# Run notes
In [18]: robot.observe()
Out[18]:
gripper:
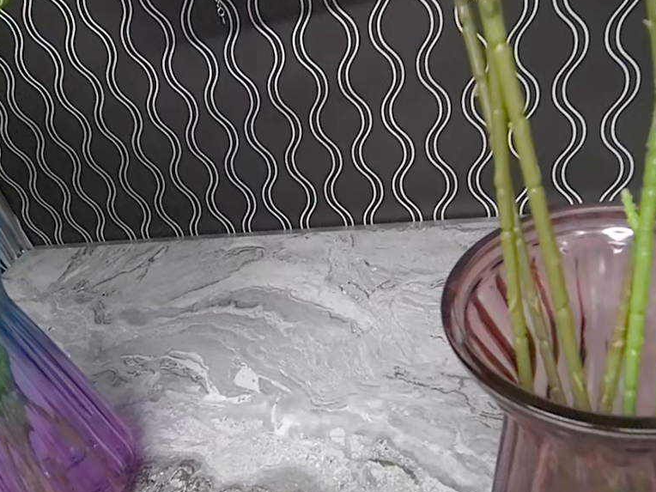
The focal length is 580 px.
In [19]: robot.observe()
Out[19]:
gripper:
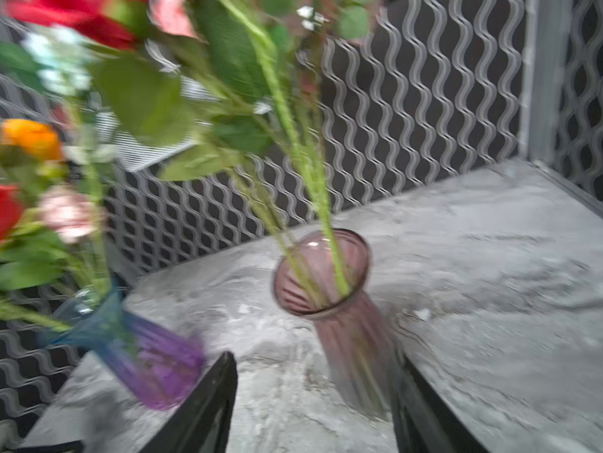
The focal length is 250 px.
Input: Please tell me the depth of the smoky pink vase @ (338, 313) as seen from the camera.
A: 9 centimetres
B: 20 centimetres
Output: B
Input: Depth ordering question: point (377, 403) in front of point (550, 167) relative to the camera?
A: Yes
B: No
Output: A
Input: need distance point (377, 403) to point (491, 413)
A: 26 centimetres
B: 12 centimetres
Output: B
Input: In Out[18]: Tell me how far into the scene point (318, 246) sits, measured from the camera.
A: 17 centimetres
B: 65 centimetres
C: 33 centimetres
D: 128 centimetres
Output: B
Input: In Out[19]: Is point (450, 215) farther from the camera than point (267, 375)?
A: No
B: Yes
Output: B
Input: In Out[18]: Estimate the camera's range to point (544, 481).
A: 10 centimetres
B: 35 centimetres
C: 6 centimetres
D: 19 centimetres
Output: D
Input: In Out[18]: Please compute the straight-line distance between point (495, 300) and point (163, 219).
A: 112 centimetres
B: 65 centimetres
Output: B
